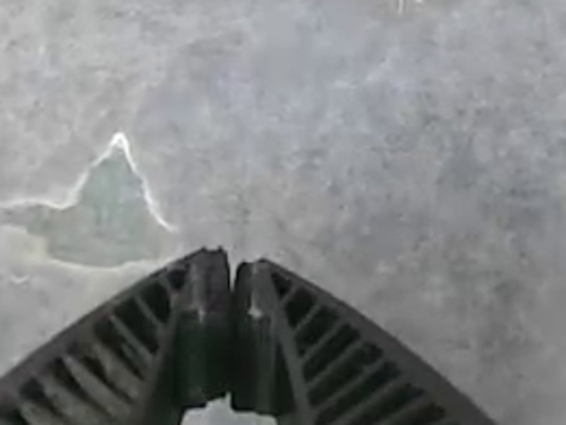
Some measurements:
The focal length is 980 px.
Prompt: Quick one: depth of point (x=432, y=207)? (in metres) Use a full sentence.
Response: Seen from the camera, point (x=432, y=207) lies at a depth of 0.159 m.

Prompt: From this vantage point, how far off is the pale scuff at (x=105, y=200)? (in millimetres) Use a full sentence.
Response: The pale scuff at (x=105, y=200) lies at roughly 166 mm from the camera.

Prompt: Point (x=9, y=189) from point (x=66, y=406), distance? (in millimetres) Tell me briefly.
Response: Straight-line distance, point (x=9, y=189) to point (x=66, y=406): 77 mm.

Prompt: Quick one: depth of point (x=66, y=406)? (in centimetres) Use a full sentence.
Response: From the viewpoint of this photo, point (x=66, y=406) is 10.0 cm away.

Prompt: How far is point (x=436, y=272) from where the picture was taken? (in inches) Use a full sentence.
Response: In camera coordinates, point (x=436, y=272) has a depth of 6.2 in.

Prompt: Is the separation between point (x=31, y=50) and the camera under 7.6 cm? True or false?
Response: False.

